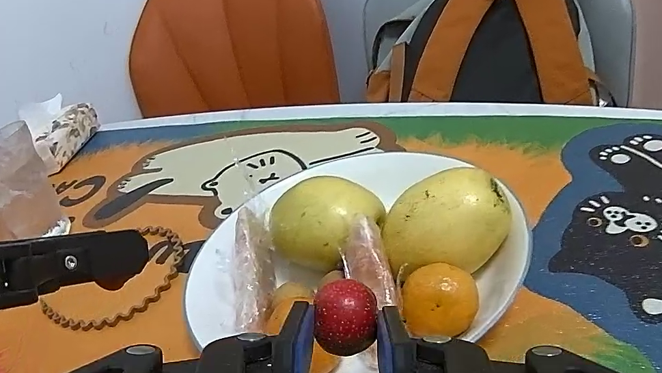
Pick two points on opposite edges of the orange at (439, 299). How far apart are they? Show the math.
Real size ≈ 3.8 cm
Opposite edges: (402, 299), (478, 299)
Size in the image = 478 − 402 = 76 px
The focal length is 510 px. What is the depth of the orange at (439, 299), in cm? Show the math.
Depth = focal length × real size ÷ size in the image = 510 × 3.8 ÷ 76 = 25.5 cm
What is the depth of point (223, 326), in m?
0.28
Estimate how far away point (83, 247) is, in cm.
16.8
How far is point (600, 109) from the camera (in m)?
0.44
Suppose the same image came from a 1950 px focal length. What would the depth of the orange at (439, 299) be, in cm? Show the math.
Depth = focal length × real size ÷ size in the image = 1950 × 3.8 ÷ 76 = 97.5 cm
